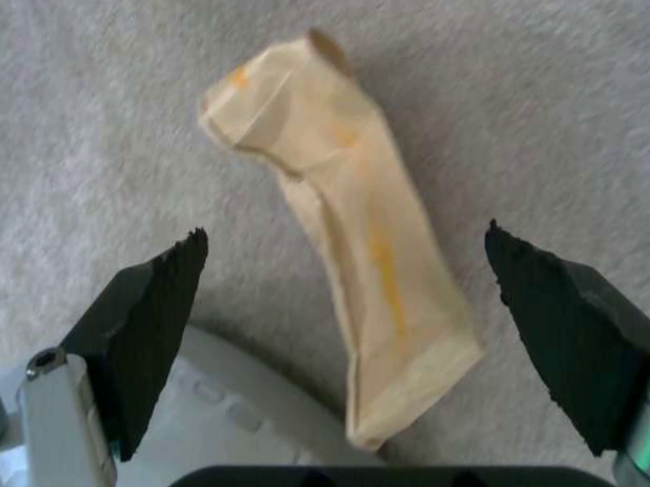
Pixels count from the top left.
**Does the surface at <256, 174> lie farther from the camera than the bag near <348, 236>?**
yep

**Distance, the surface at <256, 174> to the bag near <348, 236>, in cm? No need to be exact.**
11

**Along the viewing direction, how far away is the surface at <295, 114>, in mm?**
158

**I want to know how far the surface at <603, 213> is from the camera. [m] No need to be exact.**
0.19

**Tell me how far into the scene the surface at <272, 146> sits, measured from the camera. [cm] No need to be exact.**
17

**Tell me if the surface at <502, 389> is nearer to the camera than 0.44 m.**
yep

